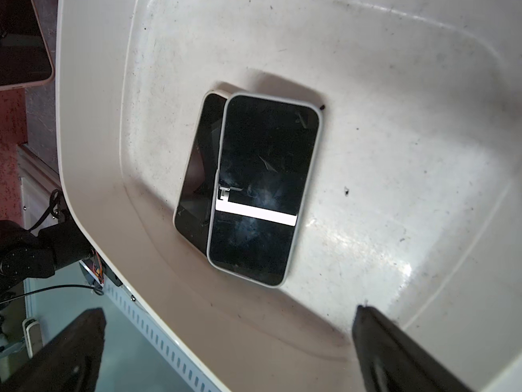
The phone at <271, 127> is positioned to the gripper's right.
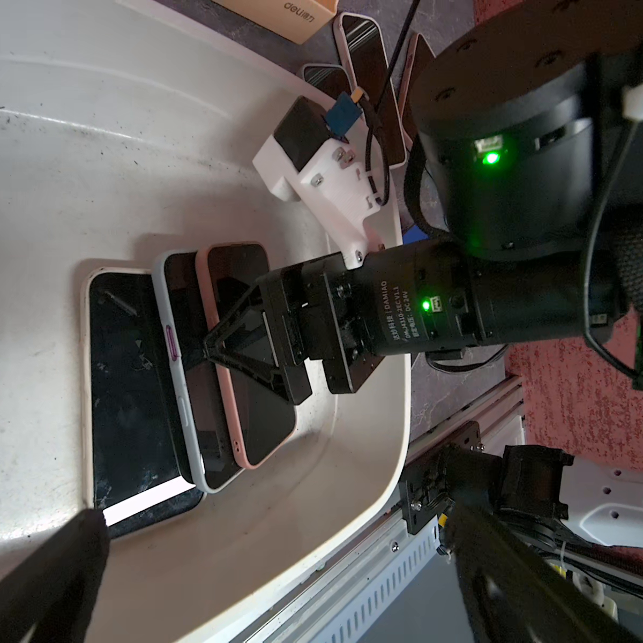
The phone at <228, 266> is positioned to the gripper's left.
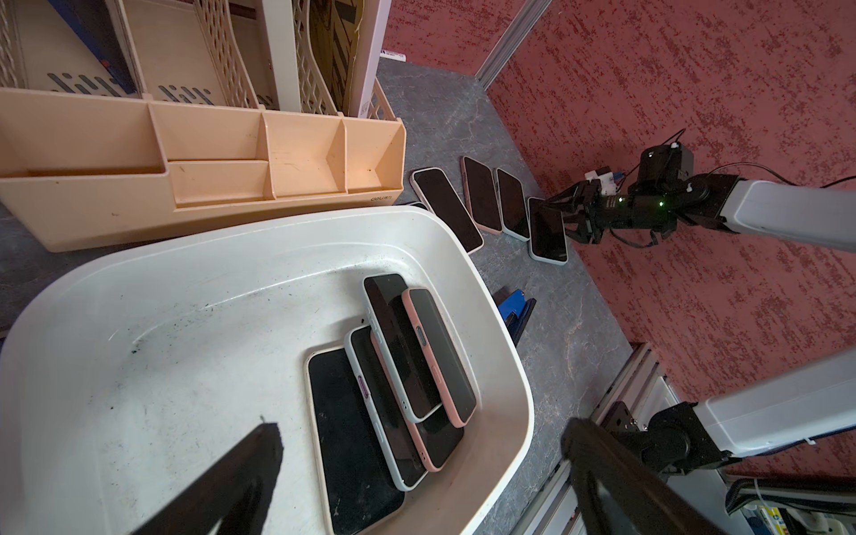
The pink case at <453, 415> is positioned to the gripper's right.
